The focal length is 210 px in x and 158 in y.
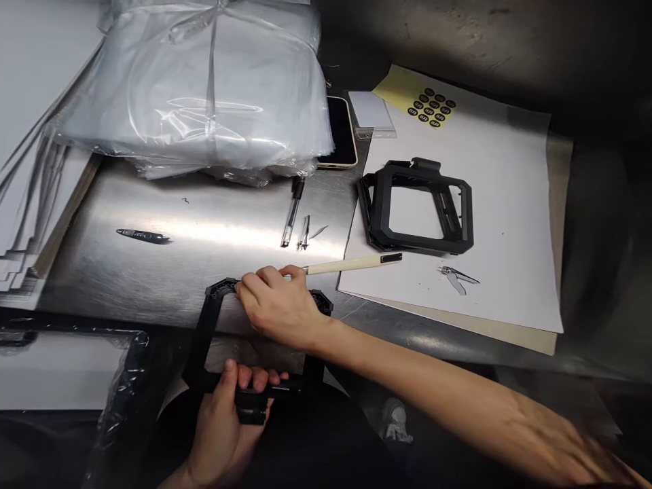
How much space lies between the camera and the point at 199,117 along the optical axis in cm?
16.7

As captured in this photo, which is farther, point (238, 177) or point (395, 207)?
point (395, 207)

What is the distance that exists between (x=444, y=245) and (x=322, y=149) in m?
0.217

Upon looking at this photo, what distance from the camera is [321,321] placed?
21.7 centimetres

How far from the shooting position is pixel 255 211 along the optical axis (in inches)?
10.14

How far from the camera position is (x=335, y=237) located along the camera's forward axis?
0.964 feet

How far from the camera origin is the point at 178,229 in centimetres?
21.2

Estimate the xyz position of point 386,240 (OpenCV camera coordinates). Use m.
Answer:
(0.068, -0.007, 0.295)

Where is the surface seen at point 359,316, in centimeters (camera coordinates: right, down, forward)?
(3.6, 11.5, 28.6)

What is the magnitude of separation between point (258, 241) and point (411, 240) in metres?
0.188

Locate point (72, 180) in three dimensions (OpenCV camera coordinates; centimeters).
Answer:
(-25.1, -8.7, 15.0)

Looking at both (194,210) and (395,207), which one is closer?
(194,210)

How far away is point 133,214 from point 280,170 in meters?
0.182

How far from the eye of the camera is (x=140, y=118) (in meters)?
0.149

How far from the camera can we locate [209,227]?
0.228 metres

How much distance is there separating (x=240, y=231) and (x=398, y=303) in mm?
233

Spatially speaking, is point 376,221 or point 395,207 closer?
point 376,221

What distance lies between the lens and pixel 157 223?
0.665 ft

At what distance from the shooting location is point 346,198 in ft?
1.024

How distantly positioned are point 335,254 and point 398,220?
22.5 cm

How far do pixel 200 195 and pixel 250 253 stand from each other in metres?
0.114
